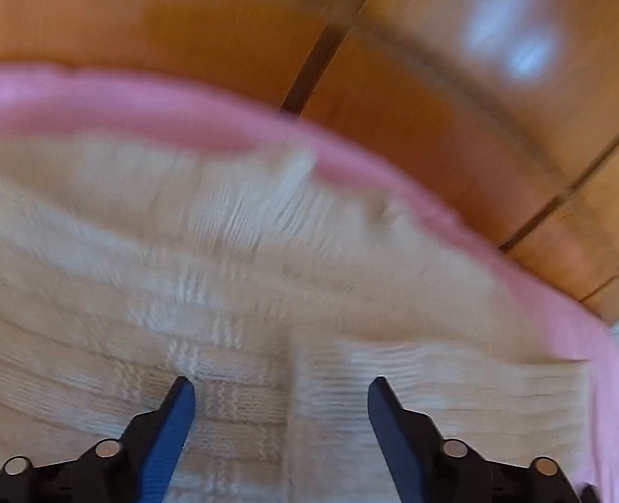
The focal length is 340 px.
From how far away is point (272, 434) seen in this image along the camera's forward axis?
121 mm

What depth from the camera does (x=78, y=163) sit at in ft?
0.550

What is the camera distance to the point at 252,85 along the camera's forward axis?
0.933 ft

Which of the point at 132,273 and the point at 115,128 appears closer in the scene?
the point at 132,273

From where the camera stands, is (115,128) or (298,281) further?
(115,128)

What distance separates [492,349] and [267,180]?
202 millimetres

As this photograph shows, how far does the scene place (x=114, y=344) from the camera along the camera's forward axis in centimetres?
12.1

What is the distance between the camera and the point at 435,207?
376 millimetres

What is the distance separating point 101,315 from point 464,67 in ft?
1.145

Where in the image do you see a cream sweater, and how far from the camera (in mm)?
[75,284], 127 mm

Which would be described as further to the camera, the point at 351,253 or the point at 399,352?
the point at 351,253

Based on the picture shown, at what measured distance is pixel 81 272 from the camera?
0.132 m

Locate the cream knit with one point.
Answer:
(183, 284)

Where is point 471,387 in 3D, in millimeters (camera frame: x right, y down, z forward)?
(107, 84, 188)

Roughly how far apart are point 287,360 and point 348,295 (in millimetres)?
52

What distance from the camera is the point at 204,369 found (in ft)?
0.420

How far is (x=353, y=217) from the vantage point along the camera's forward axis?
0.703 feet

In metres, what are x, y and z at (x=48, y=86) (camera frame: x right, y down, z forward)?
(-0.215, -0.154, 0.197)

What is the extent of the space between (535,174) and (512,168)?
0.041m
